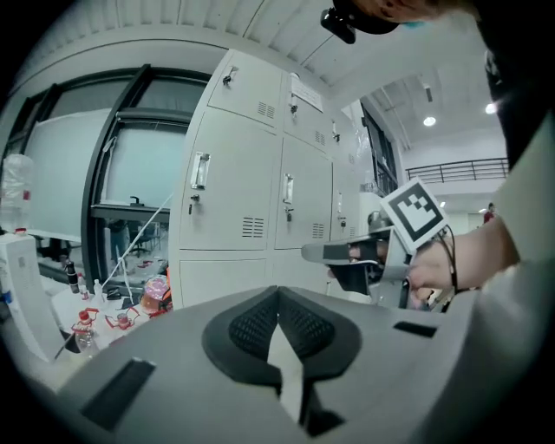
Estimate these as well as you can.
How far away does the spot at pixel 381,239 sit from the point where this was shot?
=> 13.5 cm
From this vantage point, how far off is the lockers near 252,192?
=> 40.1 cm
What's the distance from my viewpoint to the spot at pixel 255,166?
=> 40.2 cm
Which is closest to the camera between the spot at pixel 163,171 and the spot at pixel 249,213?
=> the spot at pixel 249,213
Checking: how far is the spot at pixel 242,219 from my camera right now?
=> 38.6 cm
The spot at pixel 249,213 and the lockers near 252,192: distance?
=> 6.9 cm
